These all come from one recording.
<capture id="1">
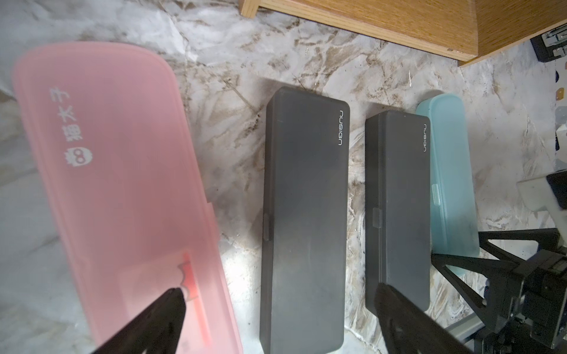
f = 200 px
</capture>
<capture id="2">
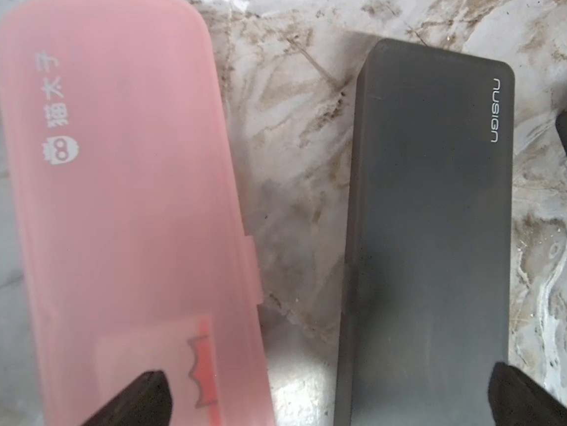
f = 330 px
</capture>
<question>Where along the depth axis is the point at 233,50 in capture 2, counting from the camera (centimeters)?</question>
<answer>about 15.1 centimetres</answer>
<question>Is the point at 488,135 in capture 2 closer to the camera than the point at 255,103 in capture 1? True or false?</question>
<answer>true</answer>
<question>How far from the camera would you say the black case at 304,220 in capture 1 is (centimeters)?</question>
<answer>about 15.1 centimetres</answer>
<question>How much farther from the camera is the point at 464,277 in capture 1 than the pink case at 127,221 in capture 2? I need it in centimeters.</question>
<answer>16.5 centimetres</answer>
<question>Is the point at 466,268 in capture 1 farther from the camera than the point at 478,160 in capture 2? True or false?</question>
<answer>true</answer>
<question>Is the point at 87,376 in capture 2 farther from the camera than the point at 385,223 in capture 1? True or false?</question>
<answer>false</answer>
